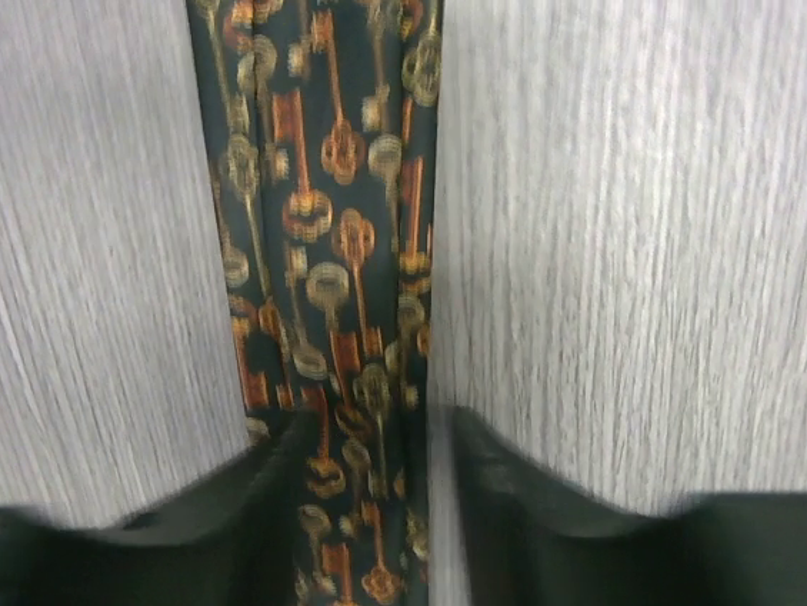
* **the long dark fabric necktie horizontal side vs hand:** left
* **forward gap from the jaw tips along the gripper's pointing direction to the long dark fabric necktie (cm):** 4
